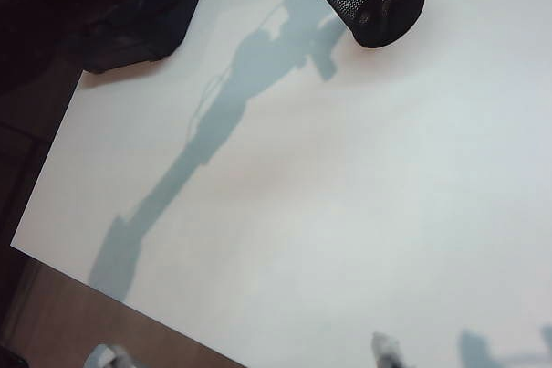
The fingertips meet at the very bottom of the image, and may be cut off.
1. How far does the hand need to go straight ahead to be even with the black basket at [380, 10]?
0.391 metres
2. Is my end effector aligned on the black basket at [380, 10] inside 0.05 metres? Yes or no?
no
